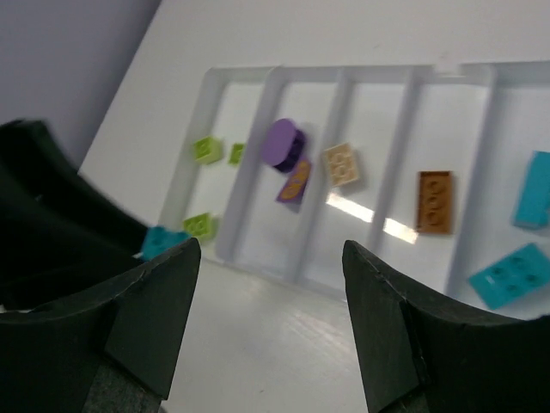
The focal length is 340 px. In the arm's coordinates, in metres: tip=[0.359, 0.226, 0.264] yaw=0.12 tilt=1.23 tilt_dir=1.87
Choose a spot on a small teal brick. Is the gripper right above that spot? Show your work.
Small teal brick: at (522, 271)
Spot straight below the gripper: (386, 285)
Gap right in the picture: about 0.115 m
Gap up in the picture: about 0.003 m
Picture right, in the arm's axes = (cos(yaw), sin(yaw)) = (cos(0.12), sin(0.12)) = (0.993, 0.120)
Picture up, in the arm's axes = (-sin(yaw), cos(yaw)) = (-0.120, 0.993)
Move = gap right * picture right + gap up * picture up = 0.115 * (0.993, 0.120) + 0.003 * (-0.120, 0.993) = (0.114, 0.017) m
Goal = tip + move = (0.359, 0.226) + (0.114, 0.017) = (0.473, 0.243) m
Length of the move = sqrt(0.114^2 + 0.017^2) = 0.115 m
Lined up (within 0.02 m)? 0.115 >= 0.02, so no
